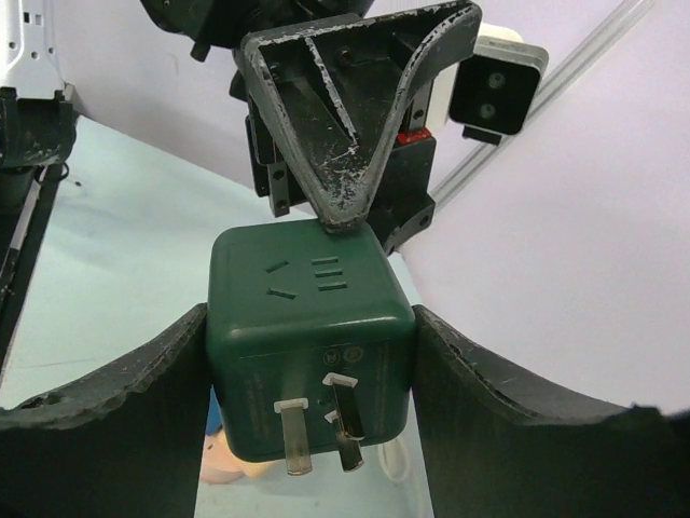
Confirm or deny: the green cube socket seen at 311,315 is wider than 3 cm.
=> yes
